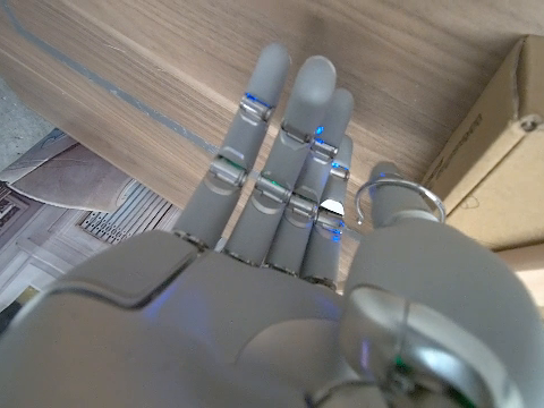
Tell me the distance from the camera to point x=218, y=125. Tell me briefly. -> Roughly 29 cm.
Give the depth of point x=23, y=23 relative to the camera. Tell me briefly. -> It's about 36 cm away.
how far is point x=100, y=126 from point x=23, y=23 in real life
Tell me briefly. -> ~14 cm
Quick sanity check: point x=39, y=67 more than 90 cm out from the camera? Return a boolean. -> False
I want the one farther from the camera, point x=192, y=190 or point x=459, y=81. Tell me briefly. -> The farther one is point x=192, y=190.
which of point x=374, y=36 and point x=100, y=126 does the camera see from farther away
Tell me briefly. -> Point x=100, y=126, it's more distant.
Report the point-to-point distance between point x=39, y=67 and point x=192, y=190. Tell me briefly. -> They're about 28 cm apart.
